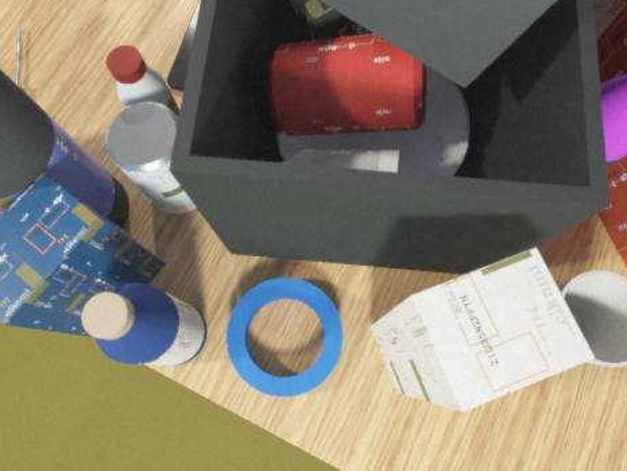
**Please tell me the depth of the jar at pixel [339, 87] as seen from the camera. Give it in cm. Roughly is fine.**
38 cm

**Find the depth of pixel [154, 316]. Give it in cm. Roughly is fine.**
35 cm

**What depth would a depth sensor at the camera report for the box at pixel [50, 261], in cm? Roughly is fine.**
33 cm

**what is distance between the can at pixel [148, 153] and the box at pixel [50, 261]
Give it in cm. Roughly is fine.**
12 cm

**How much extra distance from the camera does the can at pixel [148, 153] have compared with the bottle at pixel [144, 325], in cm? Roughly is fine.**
6 cm

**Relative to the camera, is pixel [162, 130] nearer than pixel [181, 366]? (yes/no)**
yes

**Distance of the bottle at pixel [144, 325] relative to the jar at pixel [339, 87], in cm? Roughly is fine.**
24 cm

